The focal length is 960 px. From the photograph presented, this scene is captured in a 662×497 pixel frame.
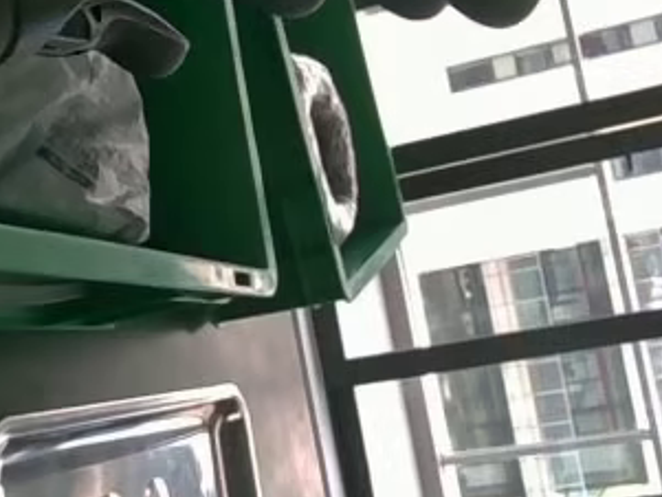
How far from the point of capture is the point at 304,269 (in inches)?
22.26

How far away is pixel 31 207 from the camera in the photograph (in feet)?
1.18

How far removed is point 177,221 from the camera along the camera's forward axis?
1.555 ft

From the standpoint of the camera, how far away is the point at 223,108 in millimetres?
479
